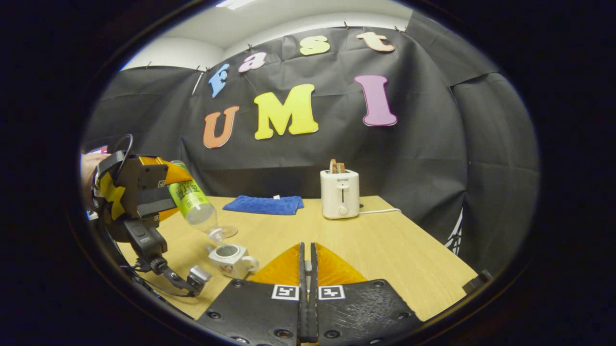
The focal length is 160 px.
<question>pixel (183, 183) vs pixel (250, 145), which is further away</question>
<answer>pixel (250, 145)</answer>
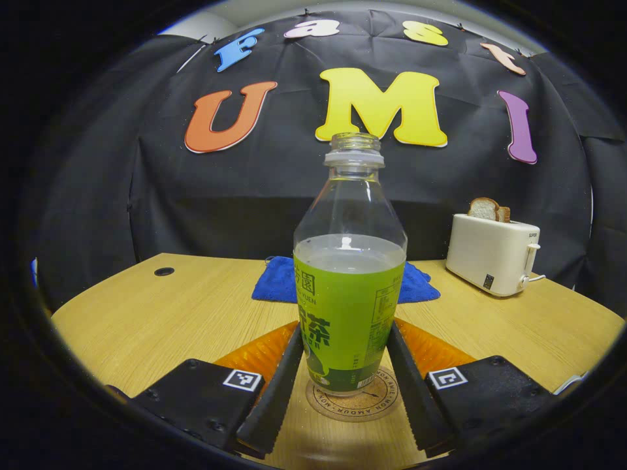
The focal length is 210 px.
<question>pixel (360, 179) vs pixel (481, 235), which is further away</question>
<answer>pixel (481, 235)</answer>
